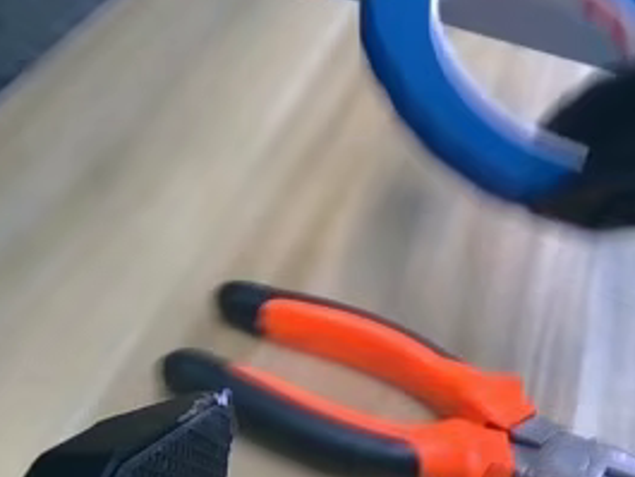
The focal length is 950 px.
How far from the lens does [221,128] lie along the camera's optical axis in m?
0.393

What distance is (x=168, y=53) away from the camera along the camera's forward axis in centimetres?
43.2

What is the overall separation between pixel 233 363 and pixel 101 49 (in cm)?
18.7

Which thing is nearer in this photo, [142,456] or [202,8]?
[142,456]

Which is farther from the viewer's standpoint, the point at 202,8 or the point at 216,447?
the point at 202,8

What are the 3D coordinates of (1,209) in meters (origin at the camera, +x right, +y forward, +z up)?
(-0.105, 0.342, 0.009)

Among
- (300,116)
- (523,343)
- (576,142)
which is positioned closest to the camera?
(576,142)

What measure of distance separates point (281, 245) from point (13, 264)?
0.283ft

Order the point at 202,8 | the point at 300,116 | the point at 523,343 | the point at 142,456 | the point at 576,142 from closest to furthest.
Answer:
the point at 142,456 → the point at 576,142 → the point at 523,343 → the point at 300,116 → the point at 202,8

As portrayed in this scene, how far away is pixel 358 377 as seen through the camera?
0.294 metres

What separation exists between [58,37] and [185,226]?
0.126 m

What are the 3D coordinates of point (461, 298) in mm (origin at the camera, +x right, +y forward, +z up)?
(50, 327, -21)

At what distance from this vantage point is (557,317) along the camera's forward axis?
322 millimetres

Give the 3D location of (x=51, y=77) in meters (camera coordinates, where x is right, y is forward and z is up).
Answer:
(-0.103, 0.406, 0.063)

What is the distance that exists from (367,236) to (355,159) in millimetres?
48

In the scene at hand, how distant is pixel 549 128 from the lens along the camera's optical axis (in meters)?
0.256

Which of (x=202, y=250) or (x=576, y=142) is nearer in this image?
(x=576, y=142)

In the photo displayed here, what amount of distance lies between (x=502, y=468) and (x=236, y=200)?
154mm

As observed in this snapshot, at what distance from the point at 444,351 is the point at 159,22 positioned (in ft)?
0.772

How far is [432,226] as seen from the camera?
0.357 m

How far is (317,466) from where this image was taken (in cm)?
26.6

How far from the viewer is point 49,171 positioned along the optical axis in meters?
0.361

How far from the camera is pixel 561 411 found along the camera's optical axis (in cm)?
28.8
